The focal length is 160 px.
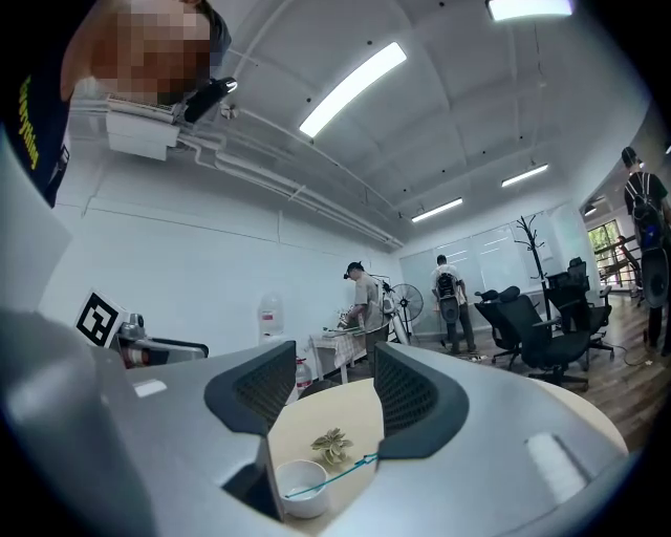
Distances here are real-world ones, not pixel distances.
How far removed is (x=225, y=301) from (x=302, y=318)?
3.515ft

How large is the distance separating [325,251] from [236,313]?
1836 millimetres

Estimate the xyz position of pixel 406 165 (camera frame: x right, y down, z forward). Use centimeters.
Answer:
(155.4, -218.3, 292.7)

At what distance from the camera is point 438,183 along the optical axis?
10.362 feet

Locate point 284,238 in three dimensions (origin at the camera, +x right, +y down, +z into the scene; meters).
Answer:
(-0.785, -0.429, 2.411)

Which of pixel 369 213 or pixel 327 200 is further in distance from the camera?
pixel 369 213

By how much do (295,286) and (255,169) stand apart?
5.503 ft

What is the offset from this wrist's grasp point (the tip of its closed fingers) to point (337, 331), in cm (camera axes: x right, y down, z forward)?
(4.3, 90.4, 208.5)

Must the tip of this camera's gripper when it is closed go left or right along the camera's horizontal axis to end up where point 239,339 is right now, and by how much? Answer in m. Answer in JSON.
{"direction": "left", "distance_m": 1.104}

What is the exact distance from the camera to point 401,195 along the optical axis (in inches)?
151.74

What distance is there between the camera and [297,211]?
2744 mm

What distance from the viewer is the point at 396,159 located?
2.809 meters

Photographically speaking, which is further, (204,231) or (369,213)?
(369,213)

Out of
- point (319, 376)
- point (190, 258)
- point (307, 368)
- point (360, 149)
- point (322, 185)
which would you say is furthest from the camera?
point (322, 185)

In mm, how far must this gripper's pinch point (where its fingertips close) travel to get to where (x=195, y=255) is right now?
2127

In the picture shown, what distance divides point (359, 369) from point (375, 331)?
128.9 cm

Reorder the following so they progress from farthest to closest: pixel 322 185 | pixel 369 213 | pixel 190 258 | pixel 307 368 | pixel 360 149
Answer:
pixel 369 213 > pixel 322 185 > pixel 360 149 > pixel 307 368 > pixel 190 258

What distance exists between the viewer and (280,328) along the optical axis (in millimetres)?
1752

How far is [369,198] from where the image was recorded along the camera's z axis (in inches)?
153.44

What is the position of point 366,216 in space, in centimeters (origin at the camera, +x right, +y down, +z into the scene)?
(85.4, -132.1, 409.7)

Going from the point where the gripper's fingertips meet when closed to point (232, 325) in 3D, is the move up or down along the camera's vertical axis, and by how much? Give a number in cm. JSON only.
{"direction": "down", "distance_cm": 64.1}

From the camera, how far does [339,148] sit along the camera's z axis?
8.169ft

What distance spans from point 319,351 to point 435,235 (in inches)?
170.15

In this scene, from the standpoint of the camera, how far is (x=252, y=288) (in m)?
1.875

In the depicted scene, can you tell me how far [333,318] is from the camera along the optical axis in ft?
8.662

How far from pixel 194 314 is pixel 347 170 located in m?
2.664

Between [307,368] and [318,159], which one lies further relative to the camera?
[318,159]
